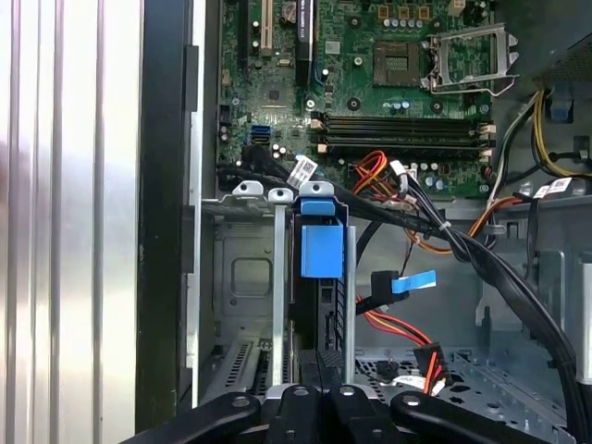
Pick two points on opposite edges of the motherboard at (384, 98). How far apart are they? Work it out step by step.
Actual size ≈ 24.2 cm
Endpoints: (220, 97), (490, 100)
Size in the image = √((490 − 220)² + (100 − 97)²) = 270 px
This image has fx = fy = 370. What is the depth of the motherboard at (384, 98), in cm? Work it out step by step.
Distance from the camera = focal length × actual size ÷ size in the image = 370 × 24.2 ÷ 270 = 33.2 cm
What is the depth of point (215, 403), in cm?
10.5
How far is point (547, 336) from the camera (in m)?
0.215
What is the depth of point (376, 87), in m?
0.329
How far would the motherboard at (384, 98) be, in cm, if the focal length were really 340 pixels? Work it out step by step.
Distance from the camera = focal length × actual size ÷ size in the image = 340 × 24.2 ÷ 270 = 30.5 cm
